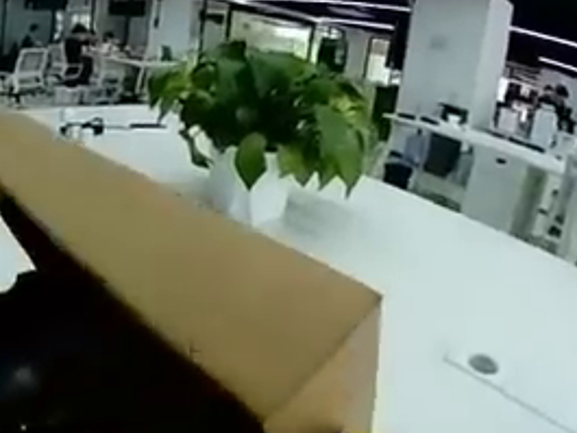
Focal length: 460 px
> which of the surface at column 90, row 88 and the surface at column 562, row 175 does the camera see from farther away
The surface at column 90, row 88
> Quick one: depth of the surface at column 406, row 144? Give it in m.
4.77 m
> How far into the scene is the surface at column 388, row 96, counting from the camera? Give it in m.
5.59 m
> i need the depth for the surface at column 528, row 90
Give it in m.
5.49 m
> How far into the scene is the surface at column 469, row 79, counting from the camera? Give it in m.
5.03 m
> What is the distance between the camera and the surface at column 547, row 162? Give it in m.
2.86 m
